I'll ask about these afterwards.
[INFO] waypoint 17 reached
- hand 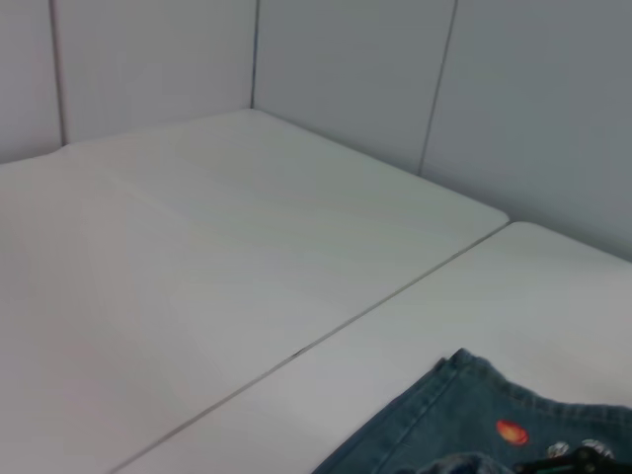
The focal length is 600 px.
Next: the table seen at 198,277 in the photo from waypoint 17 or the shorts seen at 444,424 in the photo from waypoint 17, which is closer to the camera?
the shorts

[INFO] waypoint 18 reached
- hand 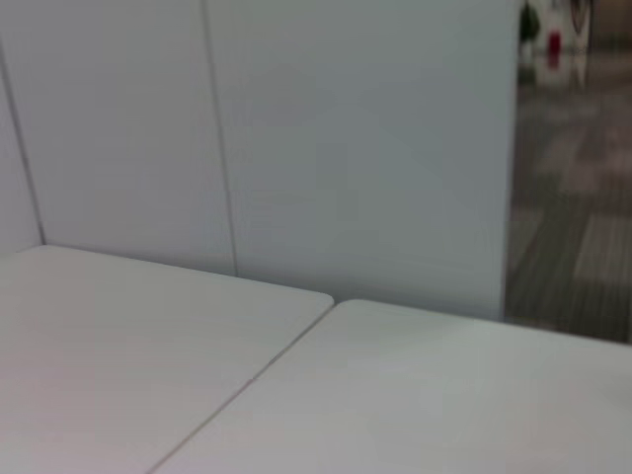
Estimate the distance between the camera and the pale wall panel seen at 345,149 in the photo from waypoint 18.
30.1 in

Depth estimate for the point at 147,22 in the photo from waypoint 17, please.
37.9 in

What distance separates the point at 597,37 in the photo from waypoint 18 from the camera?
190.3 in

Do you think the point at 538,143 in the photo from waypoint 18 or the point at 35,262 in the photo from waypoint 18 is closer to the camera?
the point at 35,262 in the photo from waypoint 18

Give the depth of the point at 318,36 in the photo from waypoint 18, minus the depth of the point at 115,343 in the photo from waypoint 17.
5.8 in

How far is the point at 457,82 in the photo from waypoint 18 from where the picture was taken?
26.7 in

